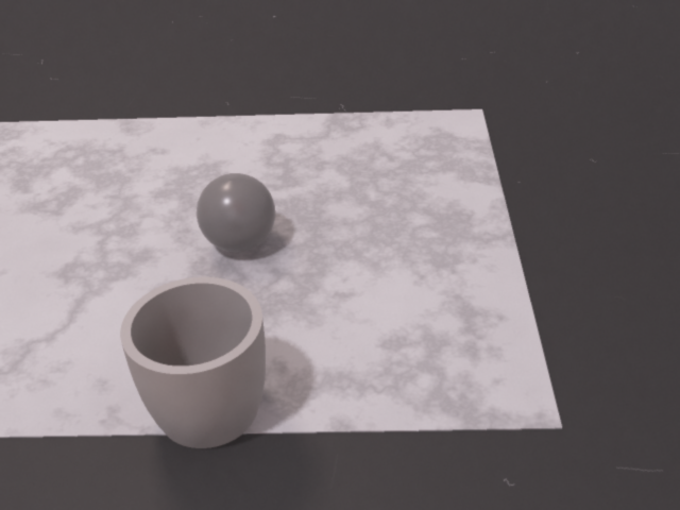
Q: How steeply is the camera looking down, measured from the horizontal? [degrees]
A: approximately 38°
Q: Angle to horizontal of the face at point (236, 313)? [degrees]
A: approximately 88°
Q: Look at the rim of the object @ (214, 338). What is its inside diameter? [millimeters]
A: approximately 49 mm
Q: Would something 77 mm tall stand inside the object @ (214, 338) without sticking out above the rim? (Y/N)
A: N
